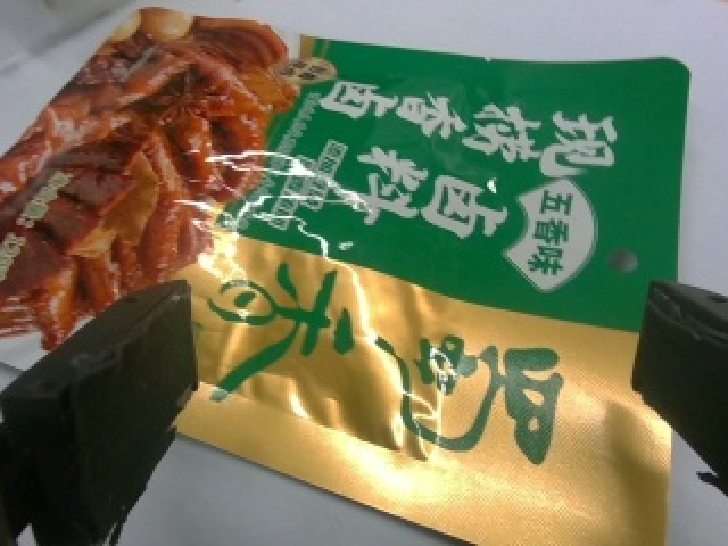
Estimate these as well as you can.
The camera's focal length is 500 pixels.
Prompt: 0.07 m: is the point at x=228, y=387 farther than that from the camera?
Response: Yep.

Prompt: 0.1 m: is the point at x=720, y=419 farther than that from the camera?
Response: Nope.

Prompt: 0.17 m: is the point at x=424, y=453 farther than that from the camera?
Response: Nope.

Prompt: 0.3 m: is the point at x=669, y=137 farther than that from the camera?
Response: Nope.

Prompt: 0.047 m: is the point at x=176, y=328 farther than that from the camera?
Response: Yep.

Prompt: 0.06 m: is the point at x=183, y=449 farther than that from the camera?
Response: Yep.

